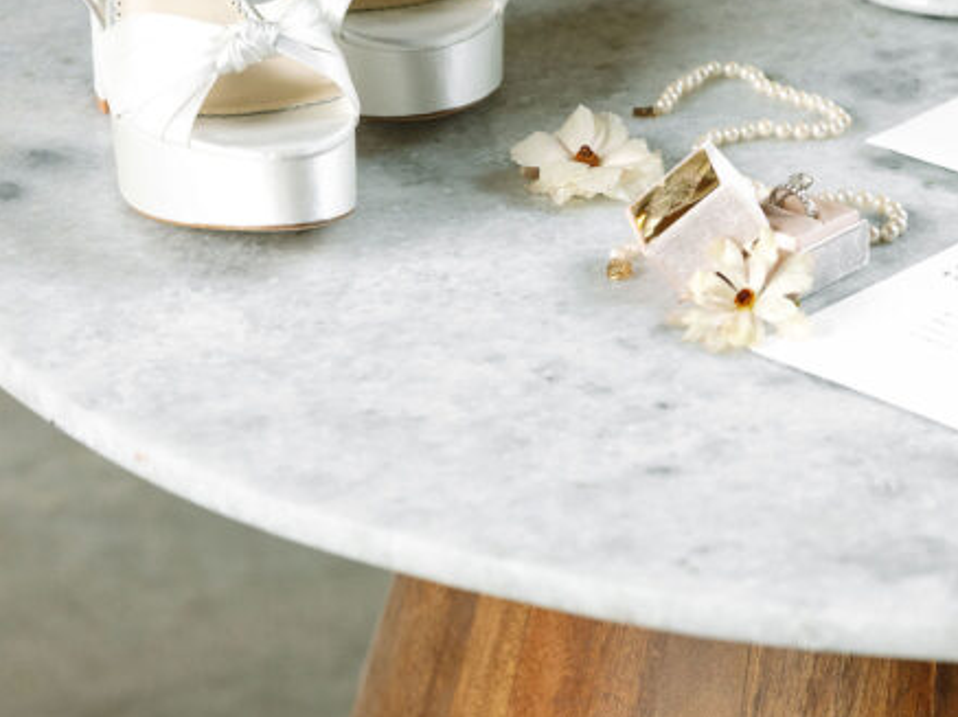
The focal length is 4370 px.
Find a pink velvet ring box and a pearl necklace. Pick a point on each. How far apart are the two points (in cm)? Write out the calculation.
Pink velvet ring box: pixel (742, 220), depth ≈ 156.0 cm
Pearl necklace: pixel (783, 130), depth ≈ 166.2 cm
Gap across the image ≈ 3.2 cm
Depth gap = 166.2 - 156.0 = 10.2 cm
Distance = √(gap across the image² + depth gap²) = √(3.2² + 10.2²) = 10.7 cm
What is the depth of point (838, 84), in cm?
170.1
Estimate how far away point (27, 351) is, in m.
1.514
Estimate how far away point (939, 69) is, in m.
1.712
